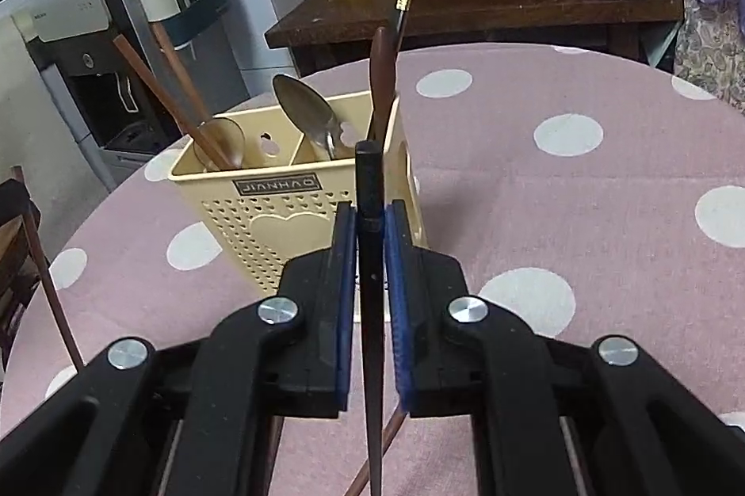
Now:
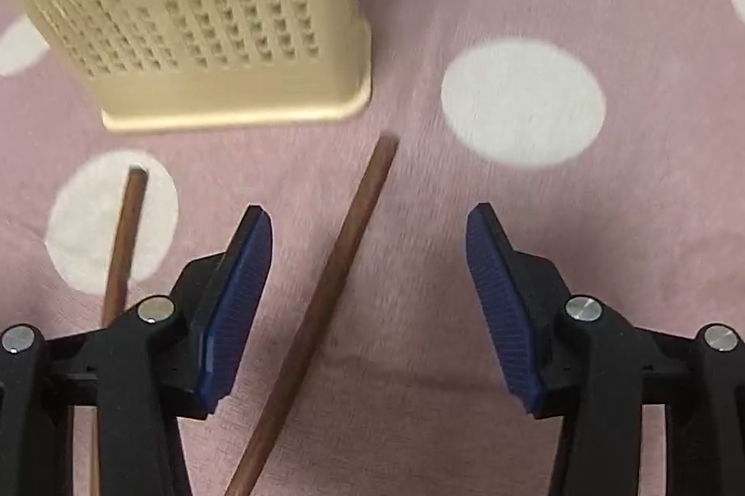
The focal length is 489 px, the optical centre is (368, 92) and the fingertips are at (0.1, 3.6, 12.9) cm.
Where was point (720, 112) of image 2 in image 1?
[660, 303]
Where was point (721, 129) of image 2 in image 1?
[656, 315]
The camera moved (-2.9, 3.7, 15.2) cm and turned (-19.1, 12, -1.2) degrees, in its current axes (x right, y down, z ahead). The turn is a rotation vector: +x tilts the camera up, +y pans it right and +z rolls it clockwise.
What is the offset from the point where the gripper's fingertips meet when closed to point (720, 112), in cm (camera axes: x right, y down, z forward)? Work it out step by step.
Same point in image 1: (660, 303)
Lens distortion: noticeable, but triangulation still works here
Corrected for the turn = (660, 303) rotated by (19.1, -12, 1.2) degrees = (516, 122)
Disparity in x = 516 − 720 = -204 px
Pixels from centre = 516 − 368 = 148 px
Depth = (focal length × move right − pixels from centre × move ahead) ÷ disparity = (489 × (-2.9) − 148 × 15.2) ÷ (-204) = (-1418.1 − 2249.6) ÷ (-204) = -3667.7 ÷ (-204) = 18.0 cm
Right of the camera ≈ 16.1 cm
Down from the camera ≈ 1.0 cm
From the fingertips = (right, down, depth) − fingertips = (16.1, 1.0, 18.0) − (0.1, 3.6, 12.9) = (16.0, -2.6, 5.1) cm
Between the fingers? no
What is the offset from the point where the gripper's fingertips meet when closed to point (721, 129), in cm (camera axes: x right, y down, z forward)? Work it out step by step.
Same point in image 1: (656, 315)
Lens distortion: noticeable, but triangulation still works here
Corrected for the turn = (656, 315) rotated by (19.1, -12, 1.2) degrees = (512, 131)
Disparity in x = 512 − 721 = -209 px
Pixels from centre = 512 − 368 = 144 px
Depth = (focal length × move right − pixels from centre × move ahead) ÷ disparity = (489 × (-2.9) − 144 × 15.2) ÷ (-209) = (-1418.1 − 2188.8) ÷ (-209) = -3606.9 ÷ (-209) = 17.3 cm
Right of the camera ≈ 15.5 cm
Down from the camera ≈ 1.7 cm
From the fingertips = (right, down, depth) − fingertips = (15.5, 1.7, 17.3) − (0.1, 3.6, 12.9) = (15.4, -1.9, 4.4) cm
Between the fingers? no
